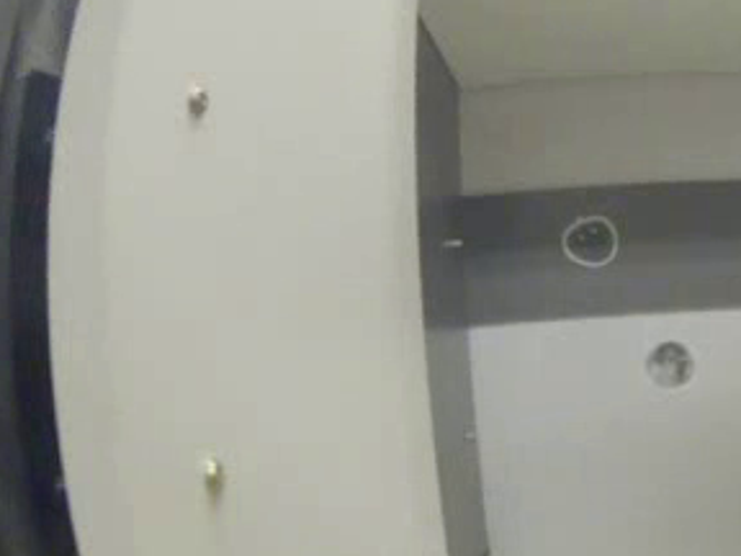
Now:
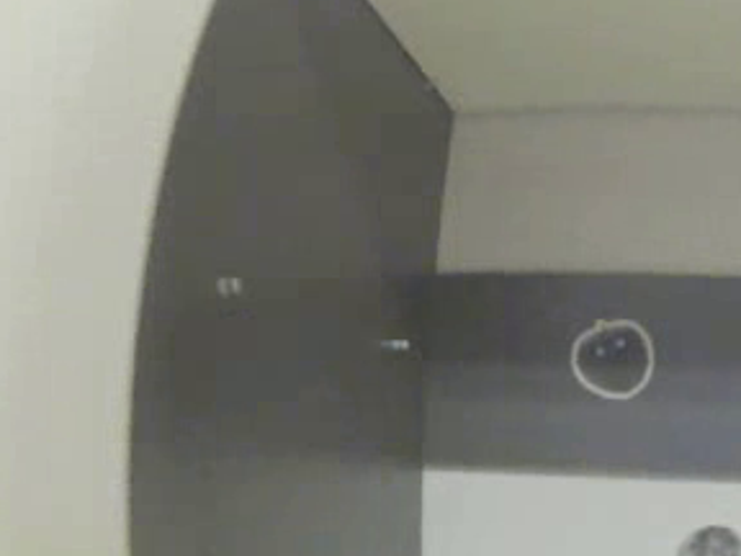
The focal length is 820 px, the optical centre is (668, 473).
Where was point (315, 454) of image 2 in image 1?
out of view
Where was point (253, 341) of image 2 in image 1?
out of view
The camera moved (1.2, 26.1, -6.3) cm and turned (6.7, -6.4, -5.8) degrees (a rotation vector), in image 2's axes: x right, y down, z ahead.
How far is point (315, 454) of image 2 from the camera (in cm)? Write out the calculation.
Match in image 1: out of view, so can't triangulate
Depth by eye: about 30.0 cm
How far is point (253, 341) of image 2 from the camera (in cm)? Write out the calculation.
Match in image 1: out of view, so can't triangulate
Depth by eye: about 24.6 cm
